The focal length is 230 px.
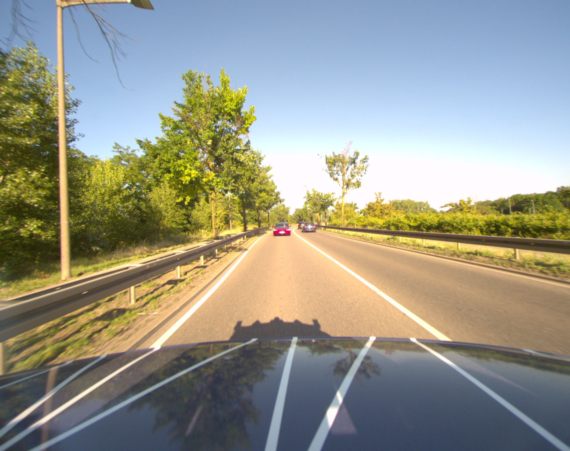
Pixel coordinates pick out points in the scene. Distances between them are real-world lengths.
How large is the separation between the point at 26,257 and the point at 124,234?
264 inches

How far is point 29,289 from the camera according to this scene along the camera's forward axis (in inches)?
267

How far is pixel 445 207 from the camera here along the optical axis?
68.1 ft

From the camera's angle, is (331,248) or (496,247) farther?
(331,248)

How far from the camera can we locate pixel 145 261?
35.6 ft

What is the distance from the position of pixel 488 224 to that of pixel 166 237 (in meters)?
24.2

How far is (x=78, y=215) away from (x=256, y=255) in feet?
27.6

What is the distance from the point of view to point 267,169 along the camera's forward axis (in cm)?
2524

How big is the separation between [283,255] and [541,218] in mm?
11243

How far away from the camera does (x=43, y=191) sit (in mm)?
9371

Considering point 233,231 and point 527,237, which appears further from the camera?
point 233,231

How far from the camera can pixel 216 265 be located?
884 centimetres

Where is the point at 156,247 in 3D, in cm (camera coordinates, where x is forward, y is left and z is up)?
(1585, 854, -149)

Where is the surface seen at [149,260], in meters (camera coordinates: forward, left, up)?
(11.15, 6.33, -1.65)

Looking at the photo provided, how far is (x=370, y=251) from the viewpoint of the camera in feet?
36.7

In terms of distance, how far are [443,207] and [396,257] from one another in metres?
15.9

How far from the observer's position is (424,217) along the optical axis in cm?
1700

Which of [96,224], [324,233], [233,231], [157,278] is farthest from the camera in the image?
[233,231]

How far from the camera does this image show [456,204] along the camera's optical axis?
65.7 feet

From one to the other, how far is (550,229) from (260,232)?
1083 inches

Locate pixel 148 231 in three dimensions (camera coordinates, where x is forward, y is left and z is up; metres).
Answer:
(21.31, 12.26, -0.52)

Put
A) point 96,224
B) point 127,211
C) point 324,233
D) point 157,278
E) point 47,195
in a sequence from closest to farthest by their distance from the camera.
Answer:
point 157,278, point 47,195, point 96,224, point 127,211, point 324,233

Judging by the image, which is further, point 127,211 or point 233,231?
point 233,231
